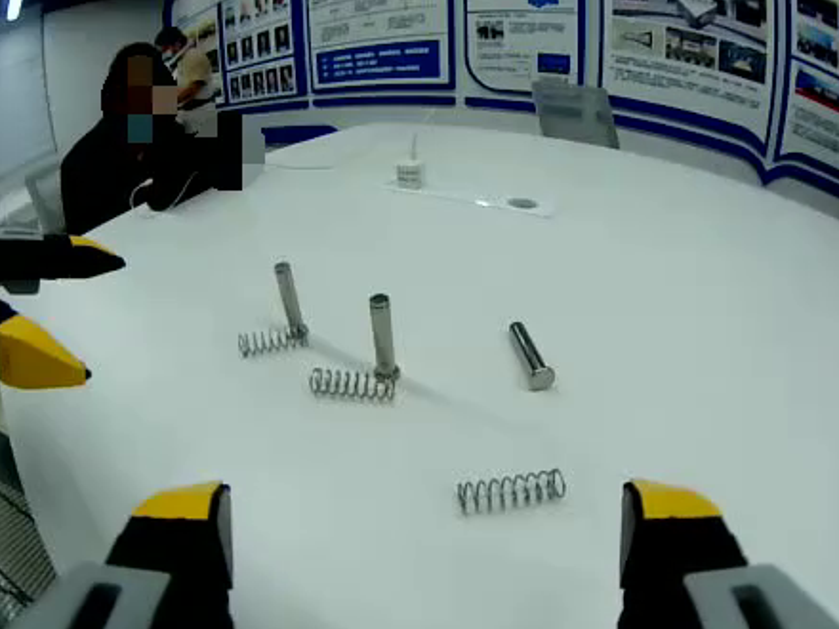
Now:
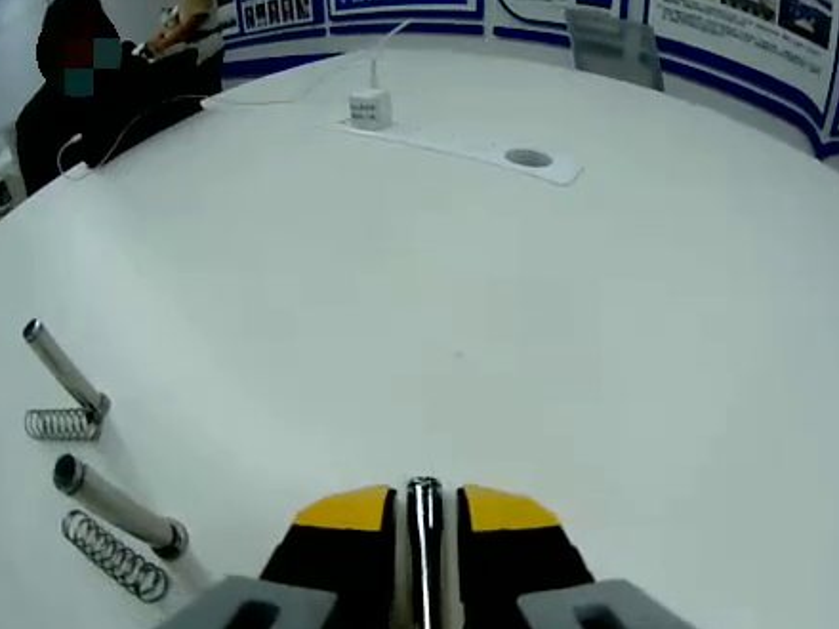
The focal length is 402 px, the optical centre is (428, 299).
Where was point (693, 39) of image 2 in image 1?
[642, 94]
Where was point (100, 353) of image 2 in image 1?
[283, 306]
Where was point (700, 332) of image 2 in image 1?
[635, 277]
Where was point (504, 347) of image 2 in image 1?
[535, 284]
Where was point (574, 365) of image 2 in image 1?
[571, 289]
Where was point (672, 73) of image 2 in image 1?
[624, 127]
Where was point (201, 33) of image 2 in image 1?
[197, 101]
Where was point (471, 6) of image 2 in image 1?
[444, 79]
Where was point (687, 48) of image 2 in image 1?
[637, 103]
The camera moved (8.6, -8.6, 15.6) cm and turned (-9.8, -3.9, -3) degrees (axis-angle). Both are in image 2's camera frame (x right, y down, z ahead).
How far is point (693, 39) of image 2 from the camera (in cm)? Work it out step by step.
Same point in image 1: (642, 94)
Lens distortion: too large to triangulate
Depth ≈ 121.6 cm
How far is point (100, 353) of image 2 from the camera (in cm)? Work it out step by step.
Same point in image 1: (283, 306)
Lens distortion: too large to triangulate
Depth ≈ 16.8 cm
